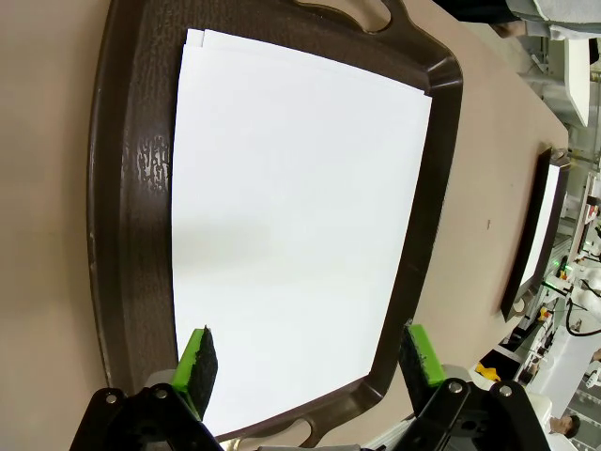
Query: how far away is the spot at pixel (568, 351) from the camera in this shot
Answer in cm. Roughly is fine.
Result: About 174 cm.
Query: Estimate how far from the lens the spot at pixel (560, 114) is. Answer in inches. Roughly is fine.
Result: About 129 in.
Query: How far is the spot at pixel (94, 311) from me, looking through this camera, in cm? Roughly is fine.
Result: About 15 cm.
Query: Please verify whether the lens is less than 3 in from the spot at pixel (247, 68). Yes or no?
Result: No.
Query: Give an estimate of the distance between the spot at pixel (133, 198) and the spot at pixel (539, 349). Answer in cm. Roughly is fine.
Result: About 271 cm.
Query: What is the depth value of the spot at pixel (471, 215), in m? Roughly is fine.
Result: About 0.41 m.
